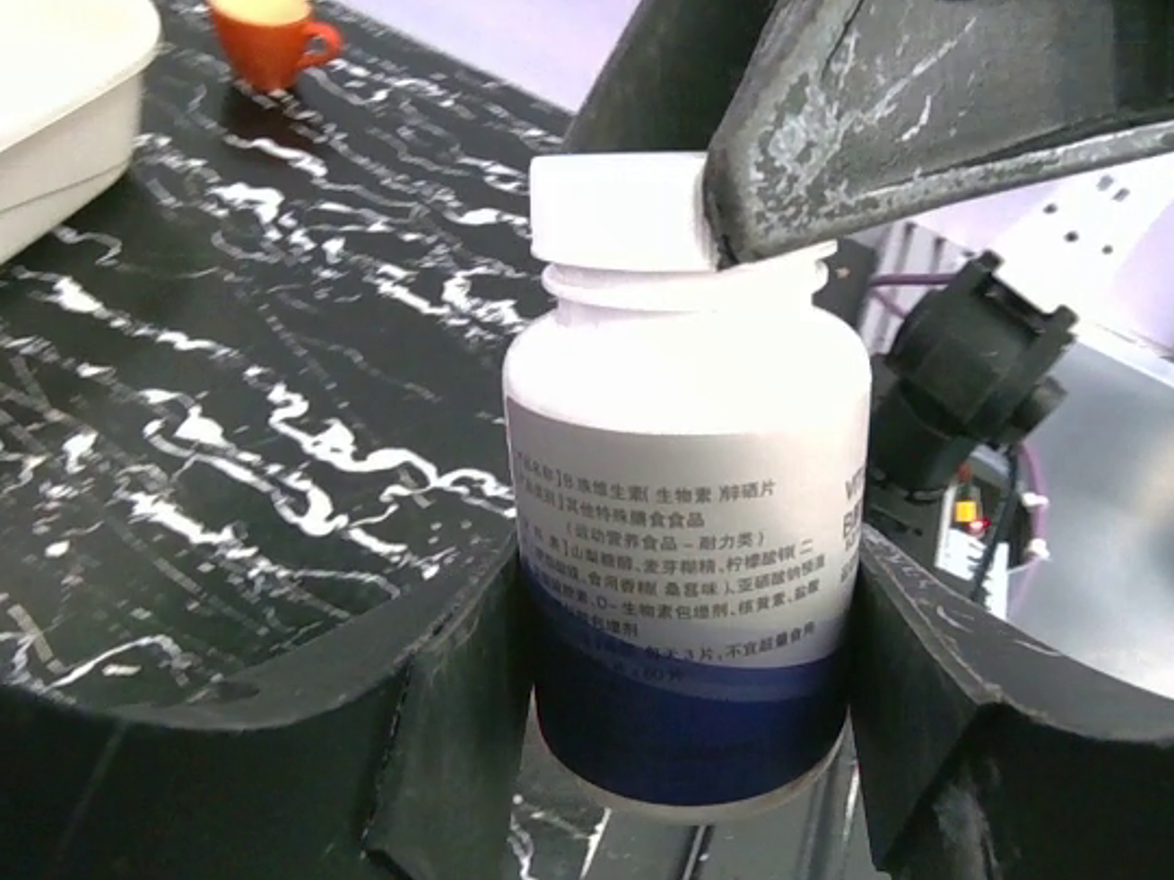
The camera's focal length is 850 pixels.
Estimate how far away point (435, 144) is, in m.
0.62
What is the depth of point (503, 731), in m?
0.12
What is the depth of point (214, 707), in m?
0.07
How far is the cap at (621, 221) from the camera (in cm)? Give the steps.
Actual size ≈ 1.3 cm
Endpoints: (621, 155), (621, 270)
Apparent size = 270 - 155 = 115 px
Depth = focal length * actual size / apparent size = 850 * 1.3 / 115 = 9.6 cm
